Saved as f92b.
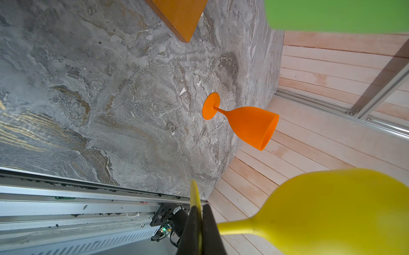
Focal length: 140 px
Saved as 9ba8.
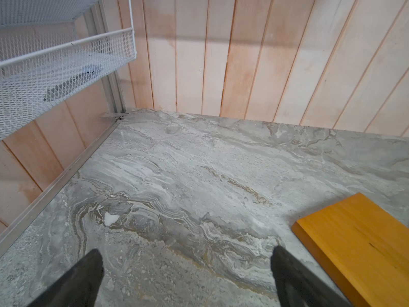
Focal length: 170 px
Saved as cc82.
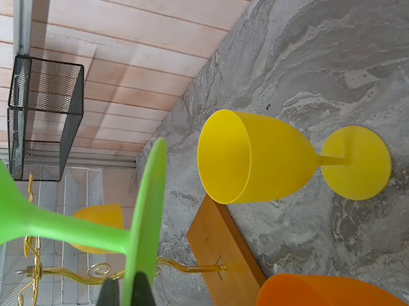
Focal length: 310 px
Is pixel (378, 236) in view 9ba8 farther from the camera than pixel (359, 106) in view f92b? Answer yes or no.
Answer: no
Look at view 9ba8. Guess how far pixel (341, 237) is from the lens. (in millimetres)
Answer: 210 millimeters
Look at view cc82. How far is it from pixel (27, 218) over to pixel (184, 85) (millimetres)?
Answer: 669 millimeters
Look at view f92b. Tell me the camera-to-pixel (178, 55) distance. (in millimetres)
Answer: 257 millimeters
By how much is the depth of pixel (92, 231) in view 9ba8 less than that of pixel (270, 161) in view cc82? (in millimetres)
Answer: 89 millimeters
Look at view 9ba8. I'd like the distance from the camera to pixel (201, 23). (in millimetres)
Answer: 345 millimeters
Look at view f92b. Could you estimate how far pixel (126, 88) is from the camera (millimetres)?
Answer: 215 millimeters
